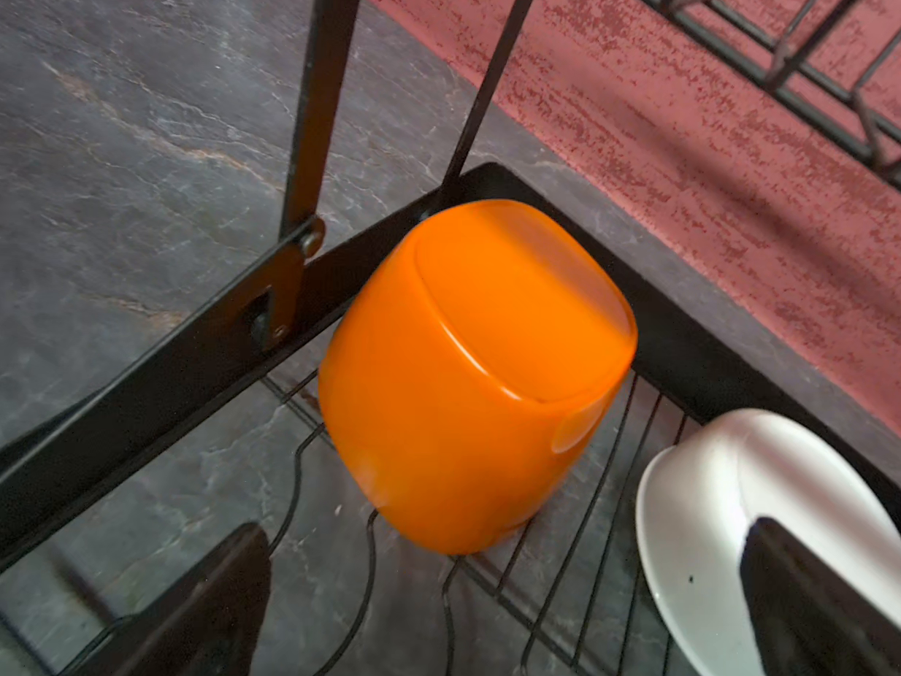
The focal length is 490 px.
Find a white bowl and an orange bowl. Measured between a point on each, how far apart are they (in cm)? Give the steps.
White bowl: at (753, 468), depth ≈ 20.1 cm
Orange bowl: at (481, 352), depth ≈ 14.6 cm
Gap in the image plane ≈ 12.1 cm
Depth gap = 20.1 - 14.6 = 5.5 cm
Distance = √(gap in the image plane² + depth gap²) = √(12.1² + 5.5²) = 13.3 cm
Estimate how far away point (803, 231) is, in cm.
41.4
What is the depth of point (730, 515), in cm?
18.2
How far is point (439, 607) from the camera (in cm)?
17.3
